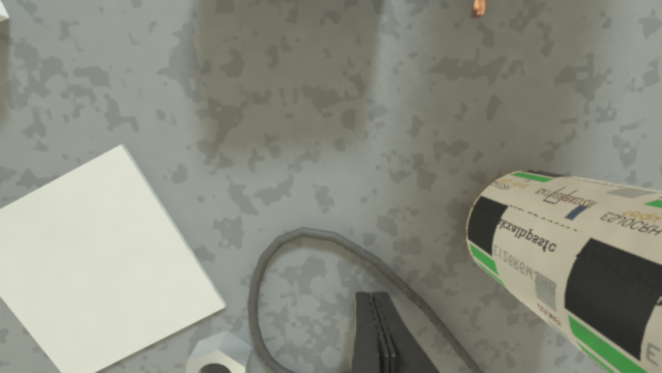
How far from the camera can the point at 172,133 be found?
12.8 cm

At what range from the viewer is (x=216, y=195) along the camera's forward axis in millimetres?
134

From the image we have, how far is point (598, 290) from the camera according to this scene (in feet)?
0.24

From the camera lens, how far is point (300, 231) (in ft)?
0.44

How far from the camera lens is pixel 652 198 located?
0.08 m

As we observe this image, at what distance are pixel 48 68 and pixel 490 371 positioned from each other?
248 mm

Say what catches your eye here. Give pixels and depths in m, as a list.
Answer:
- nut (220, 352): 0.133 m
- tile (99, 266): 0.135 m

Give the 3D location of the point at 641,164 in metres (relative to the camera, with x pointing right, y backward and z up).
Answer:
(0.145, -0.140, 0.010)

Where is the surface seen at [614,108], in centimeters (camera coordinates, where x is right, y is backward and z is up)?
(12.8, -13.5, 3.5)

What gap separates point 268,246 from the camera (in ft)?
0.46

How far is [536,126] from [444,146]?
0.04 metres

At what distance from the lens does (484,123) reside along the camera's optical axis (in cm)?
13.4

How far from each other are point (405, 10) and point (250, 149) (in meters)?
0.09

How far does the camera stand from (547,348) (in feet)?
0.51
